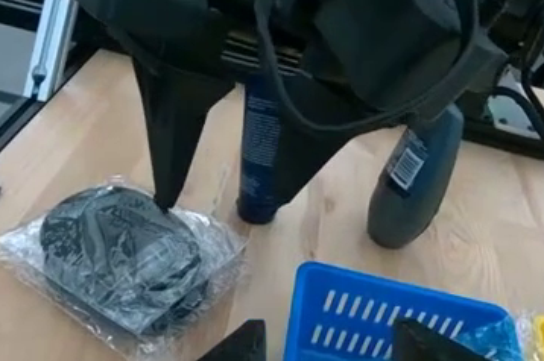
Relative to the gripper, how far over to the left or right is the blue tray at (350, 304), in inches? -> 1.0 inches right
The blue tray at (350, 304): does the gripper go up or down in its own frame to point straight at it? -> down
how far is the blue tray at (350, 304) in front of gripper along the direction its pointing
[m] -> approx. 0.135 meters
